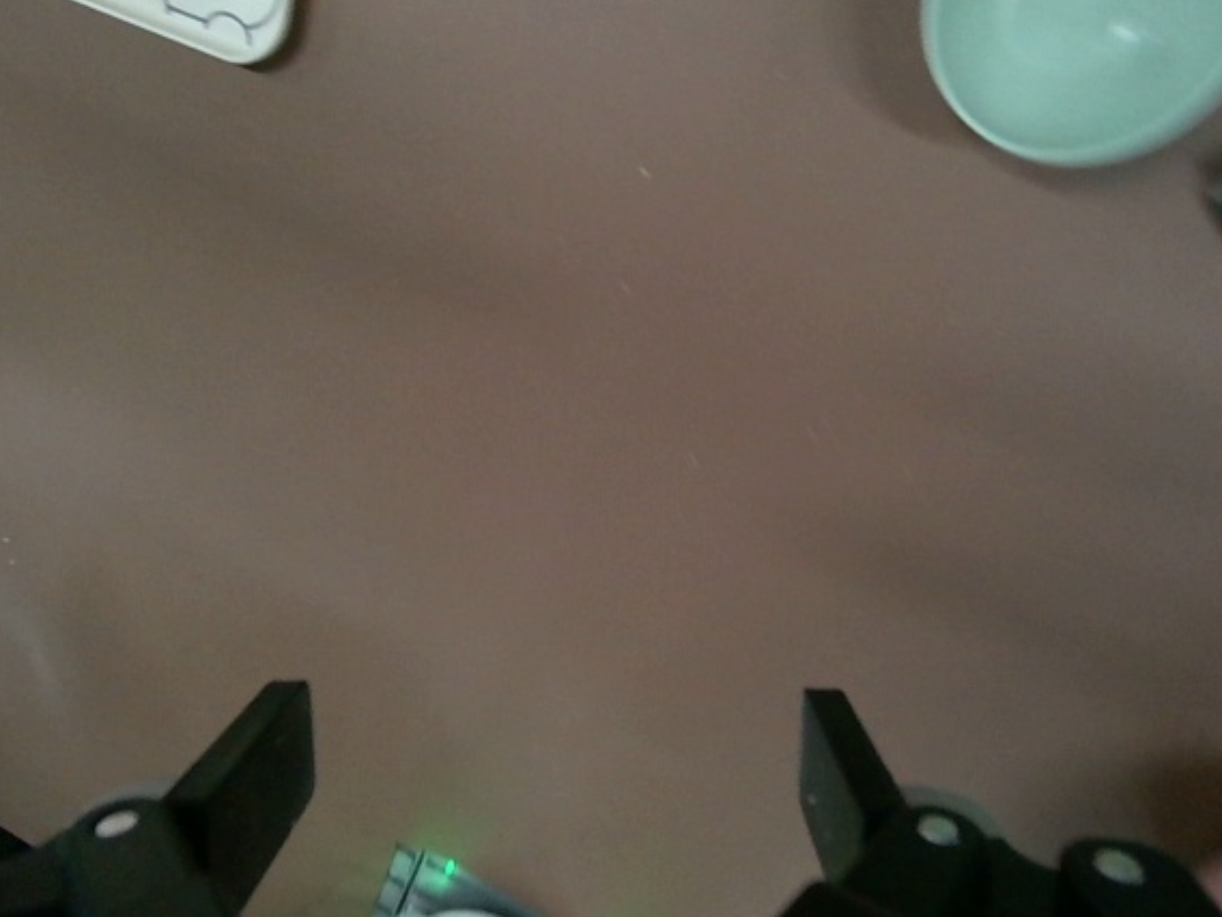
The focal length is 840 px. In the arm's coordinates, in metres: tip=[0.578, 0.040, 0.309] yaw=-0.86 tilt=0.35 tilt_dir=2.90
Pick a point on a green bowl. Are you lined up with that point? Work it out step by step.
Green bowl: pixel (1098, 13)
Going straight down, the gripper lands at: (756, 339)
Error right in the picture ≈ 0.144 m
Error up in the picture ≈ 0.157 m
Picture right, in the arm's axes = (cos(yaw), sin(yaw)) = (cos(-0.86), sin(-0.86)) = (0.652, -0.758)
Picture up, in the arm's axes = (-sin(yaw), cos(yaw)) = (0.758, 0.652)
Move = error right * picture right + error up * picture up = 0.144 * (0.652, -0.758) + 0.157 * (0.758, 0.652) = (0.213, -0.007) m
New position = tip + move = (0.578, 0.040) + (0.213, -0.007) = (0.791, 0.033) m
Length of the move = sqrt(0.213^2 + (-0.007)^2) = 0.213 m
Lined up (within 0.02 m)? 0.213 >= 0.02, so no
